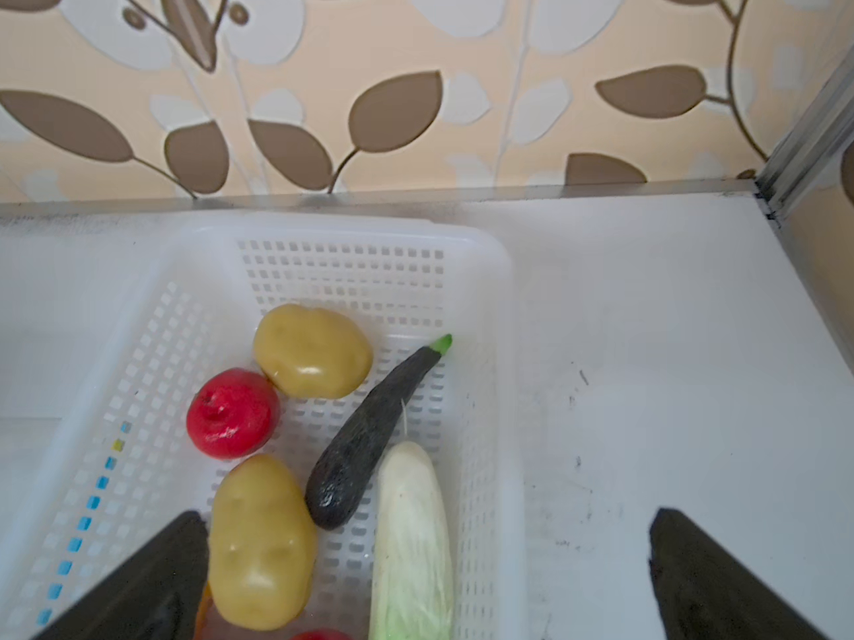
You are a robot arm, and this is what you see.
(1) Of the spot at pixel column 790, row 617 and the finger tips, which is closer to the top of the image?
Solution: The finger tips
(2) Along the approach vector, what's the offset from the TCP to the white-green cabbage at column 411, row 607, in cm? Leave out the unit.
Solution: 8.4
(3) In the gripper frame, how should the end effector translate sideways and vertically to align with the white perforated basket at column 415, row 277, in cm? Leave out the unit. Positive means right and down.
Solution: [-0.7, 6.8]
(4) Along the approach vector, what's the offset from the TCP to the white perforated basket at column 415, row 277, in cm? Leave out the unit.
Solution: 26.1
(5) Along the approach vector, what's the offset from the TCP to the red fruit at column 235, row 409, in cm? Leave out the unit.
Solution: 18.2
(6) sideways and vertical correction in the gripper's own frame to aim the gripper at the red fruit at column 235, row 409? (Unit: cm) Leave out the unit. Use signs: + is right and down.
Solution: [-13.4, 12.7]
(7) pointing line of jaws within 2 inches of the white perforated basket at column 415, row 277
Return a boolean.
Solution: False
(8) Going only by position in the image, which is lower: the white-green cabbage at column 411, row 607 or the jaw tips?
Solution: The white-green cabbage at column 411, row 607
